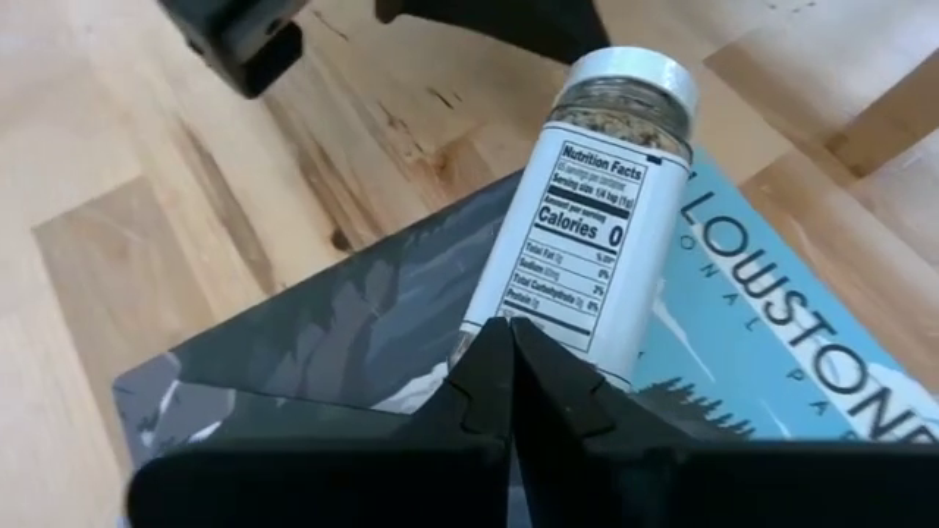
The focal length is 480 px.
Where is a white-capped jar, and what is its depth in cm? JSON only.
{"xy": [572, 272], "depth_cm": 10.4}
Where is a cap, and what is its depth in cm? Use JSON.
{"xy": [634, 63], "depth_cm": 12.3}
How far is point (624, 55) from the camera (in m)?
0.12
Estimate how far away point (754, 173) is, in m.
0.17
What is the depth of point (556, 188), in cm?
11.2
